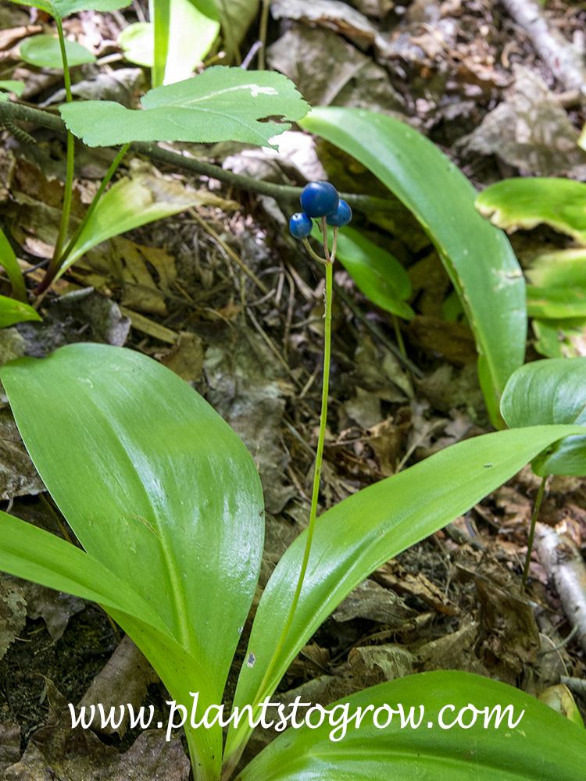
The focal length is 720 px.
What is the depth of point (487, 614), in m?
0.355
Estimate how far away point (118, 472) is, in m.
0.288
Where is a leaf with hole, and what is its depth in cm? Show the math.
Position in the image: (194, 110)
Edges: (67, 124), (304, 101)
Apparent span = √((304 - 67)² + (124 - 101)²) = 238 px
True span ≈ 8.4 cm
Depth = focal length · true span / apparent span = 720 · 8.4 / 238 = 25.4 cm
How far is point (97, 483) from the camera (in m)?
0.280
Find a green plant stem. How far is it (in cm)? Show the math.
Position in the image: (320, 455)
Edges: (258, 701), (336, 229)
Apparent span = √((336 - 258)² + (701 - 229)²) = 478 px
True span ≈ 16.2 cm
Depth = focal length · true span / apparent span = 720 · 16.2 / 478 = 24.4 cm
